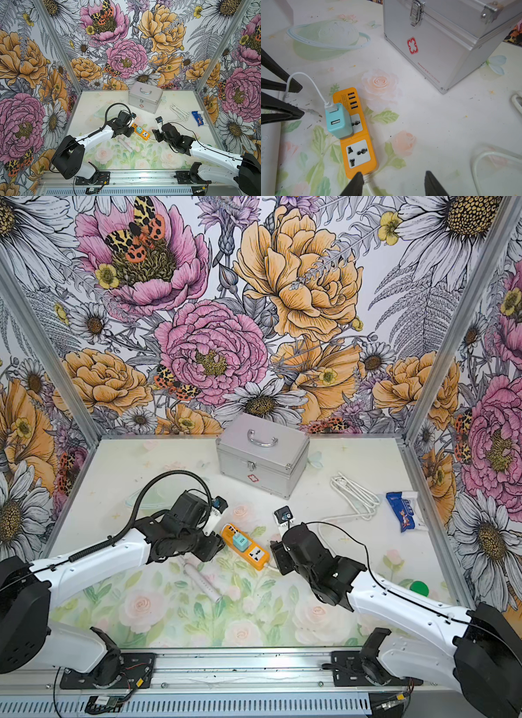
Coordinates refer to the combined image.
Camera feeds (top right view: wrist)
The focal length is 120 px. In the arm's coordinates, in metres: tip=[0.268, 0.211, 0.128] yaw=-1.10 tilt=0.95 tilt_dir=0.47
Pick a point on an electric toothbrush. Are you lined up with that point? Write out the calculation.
Electric toothbrush: at (265, 163)
Going straight down, the gripper lands at: (393, 175)
Offset right in the image ≈ -0.209 m
Offset up in the image ≈ 0.014 m
Image right, in the arm's axes = (cos(yaw), sin(yaw)) = (cos(-1.10), sin(-1.10)) = (0.454, -0.891)
Image up, in the arm's axes = (-sin(yaw), cos(yaw)) = (0.891, 0.454)
Move = offset right * image right + offset up * image up = -0.209 * (0.454, -0.891) + 0.014 * (0.891, 0.454) = (-0.082, 0.193) m
New position = tip + move = (0.268, 0.211) + (-0.082, 0.193) = (0.186, 0.404) m
Length of the move = sqrt((-0.082)^2 + 0.193^2) = 0.210 m
Lined up (within 0.02 m)? 0.210 >= 0.02, so no
